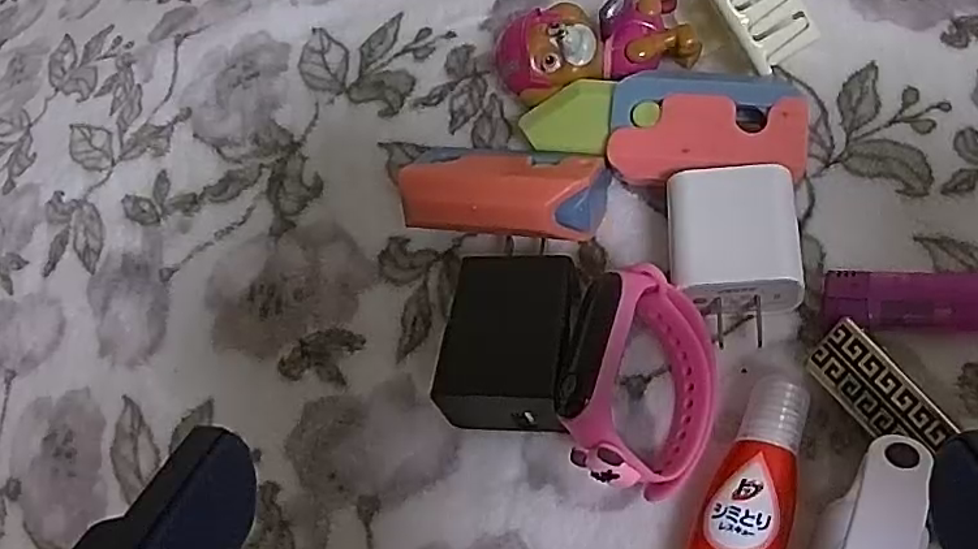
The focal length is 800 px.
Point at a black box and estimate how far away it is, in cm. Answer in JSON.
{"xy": [515, 308], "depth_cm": 24.8}
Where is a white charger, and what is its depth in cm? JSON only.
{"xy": [732, 214], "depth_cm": 25.3}
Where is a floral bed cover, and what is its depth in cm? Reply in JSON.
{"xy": [103, 214], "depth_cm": 34.0}
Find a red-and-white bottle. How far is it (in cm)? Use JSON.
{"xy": [746, 519], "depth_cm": 20.9}
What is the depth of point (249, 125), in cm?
34.9
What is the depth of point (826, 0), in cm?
32.4
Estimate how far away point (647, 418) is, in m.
0.250
